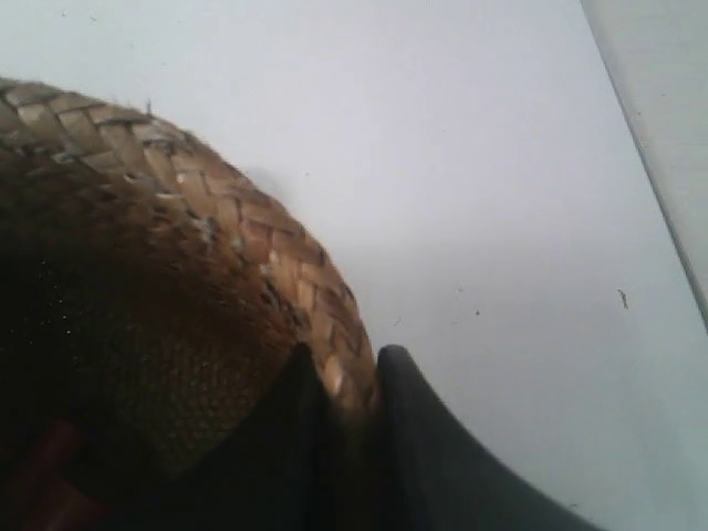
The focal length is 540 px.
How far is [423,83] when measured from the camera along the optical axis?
1.493 ft

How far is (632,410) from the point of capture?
0.363 meters

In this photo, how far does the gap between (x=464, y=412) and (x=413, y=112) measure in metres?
0.235

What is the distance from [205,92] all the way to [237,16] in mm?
83

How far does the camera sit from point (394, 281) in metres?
0.389

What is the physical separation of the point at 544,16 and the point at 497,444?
36.6 cm

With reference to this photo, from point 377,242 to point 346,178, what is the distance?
0.057 meters

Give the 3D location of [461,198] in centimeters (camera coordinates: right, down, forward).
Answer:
(8.3, -3.3, 41.6)

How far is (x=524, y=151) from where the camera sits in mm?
435

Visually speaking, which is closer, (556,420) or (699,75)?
(556,420)

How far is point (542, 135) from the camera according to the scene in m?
0.441

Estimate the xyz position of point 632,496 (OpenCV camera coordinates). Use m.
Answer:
(0.174, 0.159, 0.343)

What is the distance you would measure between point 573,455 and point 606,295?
0.114m

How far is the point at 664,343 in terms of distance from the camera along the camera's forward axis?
15.02 inches

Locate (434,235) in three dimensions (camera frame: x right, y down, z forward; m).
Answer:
(0.061, -0.005, 0.404)

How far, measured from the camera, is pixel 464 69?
46.3cm

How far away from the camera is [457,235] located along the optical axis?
1.327 feet

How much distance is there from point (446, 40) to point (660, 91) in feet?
0.612

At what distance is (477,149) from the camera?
0.433 m
